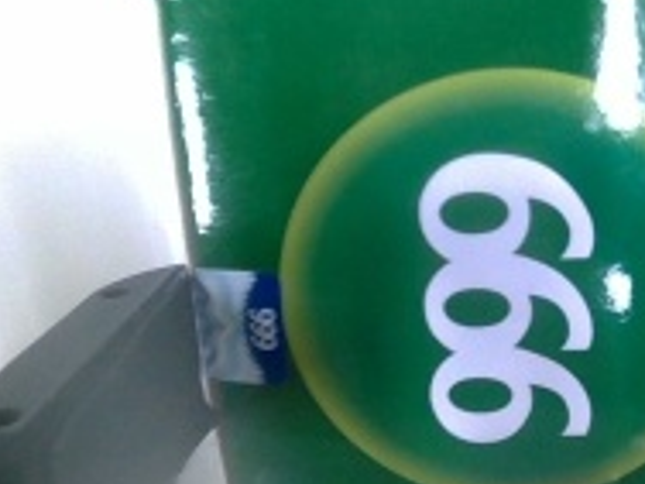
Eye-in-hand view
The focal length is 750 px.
What distance is the green box at (x=502, y=248) from the camera at (cm)? Just the number.
Answer:
7.3
At what distance from the camera does the spot at (x=382, y=42) appear (cm)? Just the number.
Answer:
7.1
Looking at this photo, what's the depth of the spot at (x=605, y=197) (cm)? Just the number.
Answer:
7.0
